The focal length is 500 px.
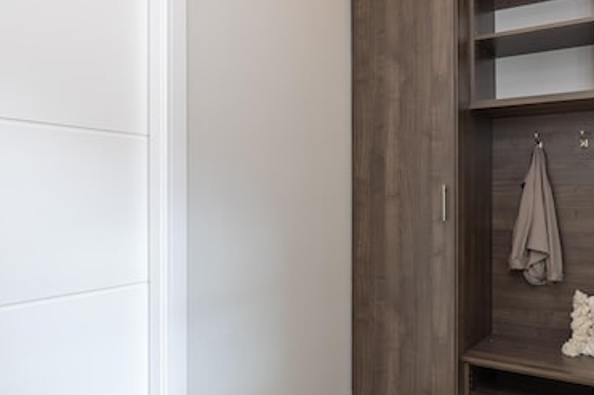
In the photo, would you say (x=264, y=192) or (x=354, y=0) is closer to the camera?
(x=264, y=192)

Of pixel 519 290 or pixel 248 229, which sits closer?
pixel 248 229

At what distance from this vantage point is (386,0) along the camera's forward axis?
2384 mm

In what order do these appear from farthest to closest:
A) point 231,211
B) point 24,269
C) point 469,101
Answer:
point 469,101 → point 231,211 → point 24,269

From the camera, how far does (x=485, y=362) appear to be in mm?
2157

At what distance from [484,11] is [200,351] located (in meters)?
2.09

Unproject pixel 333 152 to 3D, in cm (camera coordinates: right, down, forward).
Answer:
(18, -21, 240)

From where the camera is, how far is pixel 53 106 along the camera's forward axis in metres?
1.41

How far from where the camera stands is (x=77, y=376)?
1.45 metres

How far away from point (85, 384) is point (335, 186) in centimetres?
135

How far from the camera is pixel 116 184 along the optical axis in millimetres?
1547

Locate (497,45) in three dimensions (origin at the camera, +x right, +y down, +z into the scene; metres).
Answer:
(1.00, -0.76, 2.42)

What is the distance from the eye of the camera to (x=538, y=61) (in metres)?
2.50

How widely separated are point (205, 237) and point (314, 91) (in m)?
0.90

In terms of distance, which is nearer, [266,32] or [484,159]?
[266,32]

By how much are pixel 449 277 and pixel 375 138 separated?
750 millimetres

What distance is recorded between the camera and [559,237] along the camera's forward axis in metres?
2.41

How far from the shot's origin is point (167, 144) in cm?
163

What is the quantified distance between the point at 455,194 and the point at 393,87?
0.60m

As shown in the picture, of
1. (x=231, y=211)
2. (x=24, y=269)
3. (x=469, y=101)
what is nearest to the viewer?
(x=24, y=269)

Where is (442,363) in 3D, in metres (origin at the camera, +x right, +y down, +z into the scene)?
(0.66, 0.75, 2.20)

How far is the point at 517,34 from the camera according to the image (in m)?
2.23

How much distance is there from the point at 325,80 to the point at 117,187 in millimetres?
1162
